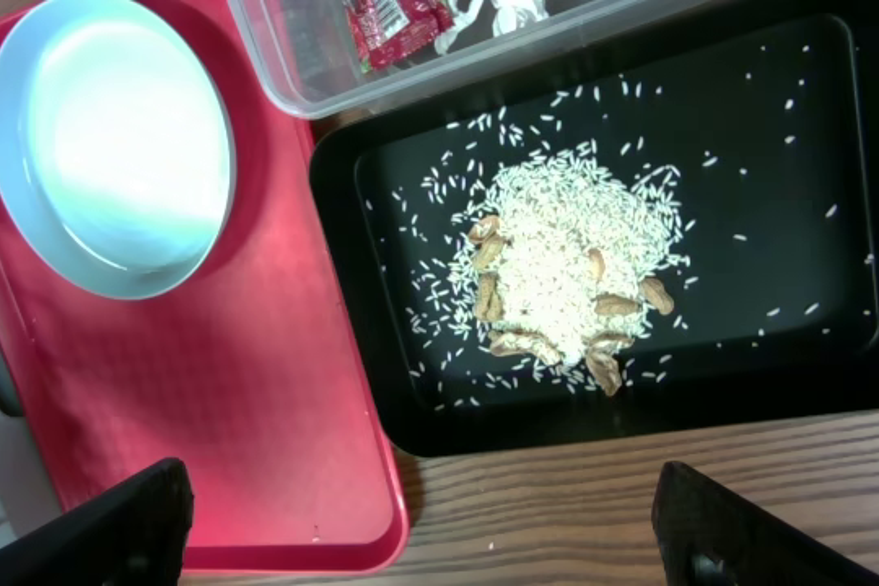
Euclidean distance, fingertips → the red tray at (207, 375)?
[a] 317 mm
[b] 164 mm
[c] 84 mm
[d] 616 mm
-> [a] 317 mm
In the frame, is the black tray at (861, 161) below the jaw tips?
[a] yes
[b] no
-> [b] no
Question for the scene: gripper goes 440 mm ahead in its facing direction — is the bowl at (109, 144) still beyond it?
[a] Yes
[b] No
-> [b] No
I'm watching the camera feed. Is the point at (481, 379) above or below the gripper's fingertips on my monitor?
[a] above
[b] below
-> [a] above
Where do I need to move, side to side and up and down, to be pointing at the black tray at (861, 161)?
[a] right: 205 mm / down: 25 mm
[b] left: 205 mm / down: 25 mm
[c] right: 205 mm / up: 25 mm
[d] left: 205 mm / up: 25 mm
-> [c] right: 205 mm / up: 25 mm
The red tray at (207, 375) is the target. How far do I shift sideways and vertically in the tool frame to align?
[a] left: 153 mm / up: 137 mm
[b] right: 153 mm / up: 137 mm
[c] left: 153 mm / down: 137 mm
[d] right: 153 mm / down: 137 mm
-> [c] left: 153 mm / down: 137 mm
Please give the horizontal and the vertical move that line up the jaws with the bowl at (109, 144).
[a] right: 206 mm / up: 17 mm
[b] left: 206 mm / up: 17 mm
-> [b] left: 206 mm / up: 17 mm
